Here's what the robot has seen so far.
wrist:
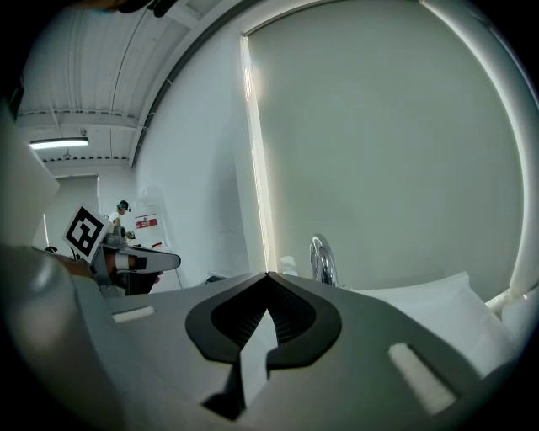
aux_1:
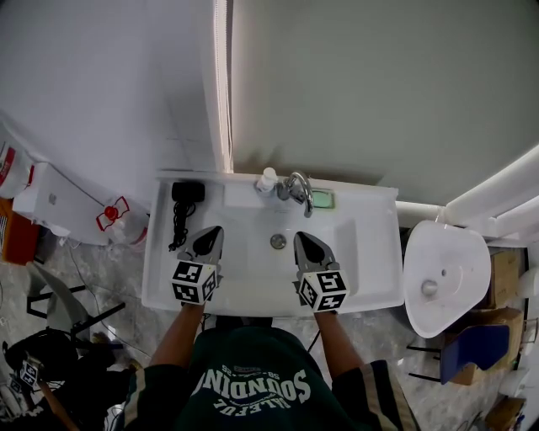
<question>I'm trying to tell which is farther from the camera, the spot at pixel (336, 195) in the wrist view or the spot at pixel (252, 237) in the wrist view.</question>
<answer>the spot at pixel (252, 237) in the wrist view</answer>
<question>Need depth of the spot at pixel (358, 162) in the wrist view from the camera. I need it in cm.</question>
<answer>about 35.5 centimeters</answer>
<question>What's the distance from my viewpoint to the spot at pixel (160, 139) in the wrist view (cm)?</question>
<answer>about 93.0 centimeters</answer>
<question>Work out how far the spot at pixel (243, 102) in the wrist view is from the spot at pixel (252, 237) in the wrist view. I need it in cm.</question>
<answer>about 61.2 centimeters</answer>
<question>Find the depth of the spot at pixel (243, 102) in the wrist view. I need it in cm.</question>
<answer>about 47.3 centimeters</answer>
